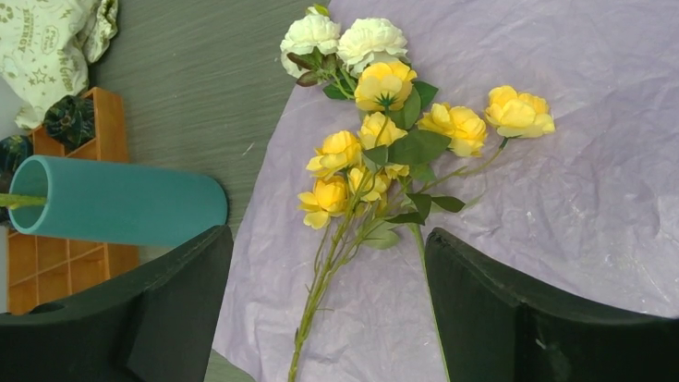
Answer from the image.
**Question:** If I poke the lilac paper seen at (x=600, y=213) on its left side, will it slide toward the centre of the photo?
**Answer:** no

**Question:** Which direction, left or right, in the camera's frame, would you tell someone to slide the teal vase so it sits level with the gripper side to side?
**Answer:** right

